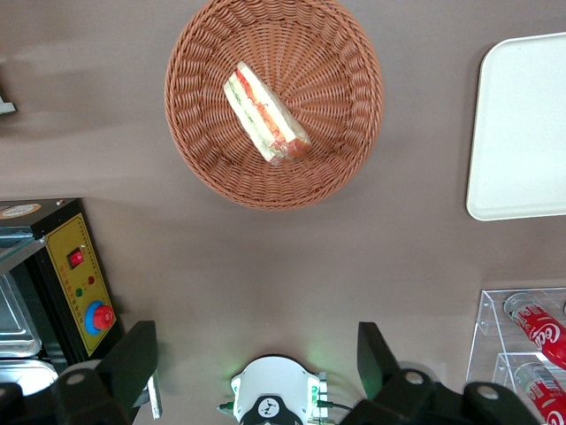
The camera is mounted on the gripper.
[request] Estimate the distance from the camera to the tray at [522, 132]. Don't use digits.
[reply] Five hundred five millimetres.
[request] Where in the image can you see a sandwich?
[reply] [264, 116]
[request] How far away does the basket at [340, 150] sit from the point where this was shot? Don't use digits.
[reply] Five hundred five millimetres.
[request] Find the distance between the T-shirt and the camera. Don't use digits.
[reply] Not in this picture.
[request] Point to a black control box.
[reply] [76, 274]
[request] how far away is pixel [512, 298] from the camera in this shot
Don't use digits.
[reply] Six hundred sixteen millimetres.
